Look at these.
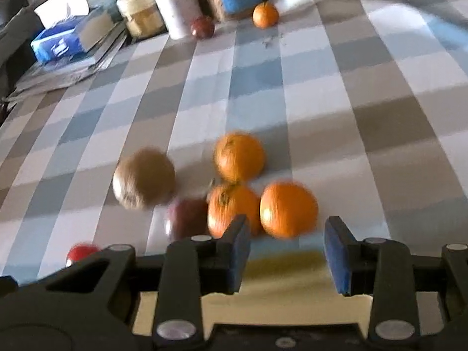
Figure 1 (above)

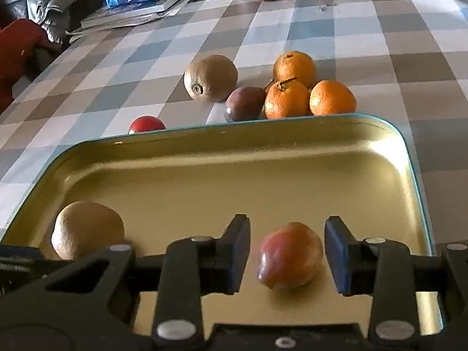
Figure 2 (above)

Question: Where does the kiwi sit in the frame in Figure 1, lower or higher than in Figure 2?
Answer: Lower.

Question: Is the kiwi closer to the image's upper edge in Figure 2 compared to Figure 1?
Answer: Yes.

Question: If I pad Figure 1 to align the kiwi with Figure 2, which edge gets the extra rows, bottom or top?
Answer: Bottom.

